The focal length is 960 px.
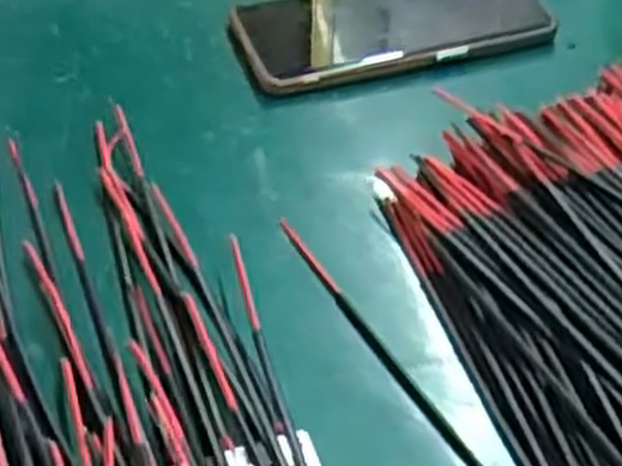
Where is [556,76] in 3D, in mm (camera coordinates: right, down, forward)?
(134, -85, 525)

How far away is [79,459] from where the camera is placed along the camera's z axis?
32.6cm

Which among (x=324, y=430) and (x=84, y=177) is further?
(x=84, y=177)

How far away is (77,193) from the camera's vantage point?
16.93 inches

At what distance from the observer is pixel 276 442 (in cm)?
34.3

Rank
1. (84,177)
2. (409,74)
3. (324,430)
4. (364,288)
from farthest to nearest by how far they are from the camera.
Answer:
(409,74)
(84,177)
(364,288)
(324,430)

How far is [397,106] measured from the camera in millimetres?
479

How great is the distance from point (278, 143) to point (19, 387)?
17.7 centimetres

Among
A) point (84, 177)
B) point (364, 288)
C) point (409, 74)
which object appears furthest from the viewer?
point (409, 74)

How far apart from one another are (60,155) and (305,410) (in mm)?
178

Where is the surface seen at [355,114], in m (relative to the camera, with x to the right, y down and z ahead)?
(0.022, -0.059, 0.478)

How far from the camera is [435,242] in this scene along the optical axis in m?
0.396

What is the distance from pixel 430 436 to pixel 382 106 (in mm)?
193

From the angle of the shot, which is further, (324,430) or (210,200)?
(210,200)

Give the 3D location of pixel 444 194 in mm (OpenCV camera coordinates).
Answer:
(57, -16, 412)

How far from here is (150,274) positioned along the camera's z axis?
1.293 ft

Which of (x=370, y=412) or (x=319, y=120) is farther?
(x=319, y=120)

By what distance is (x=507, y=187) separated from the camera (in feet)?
1.319

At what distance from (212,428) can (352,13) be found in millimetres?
285

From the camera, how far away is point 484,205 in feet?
1.317

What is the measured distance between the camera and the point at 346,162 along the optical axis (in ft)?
1.483

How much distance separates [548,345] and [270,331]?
10.8cm

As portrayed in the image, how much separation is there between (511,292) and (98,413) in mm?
162
